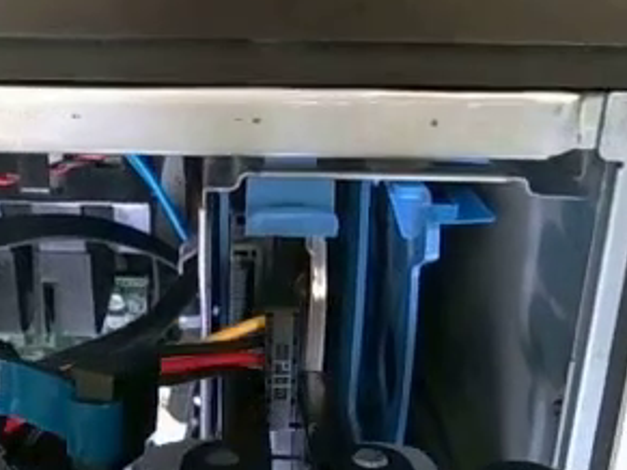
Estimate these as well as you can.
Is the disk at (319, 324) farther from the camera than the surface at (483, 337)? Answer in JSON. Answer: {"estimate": false}
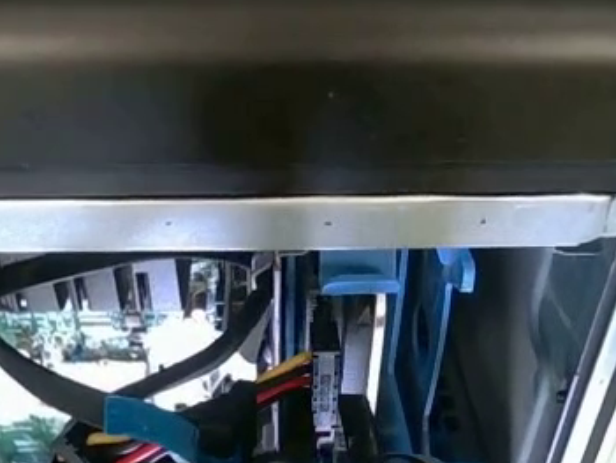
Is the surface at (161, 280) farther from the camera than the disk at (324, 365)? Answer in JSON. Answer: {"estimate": true}
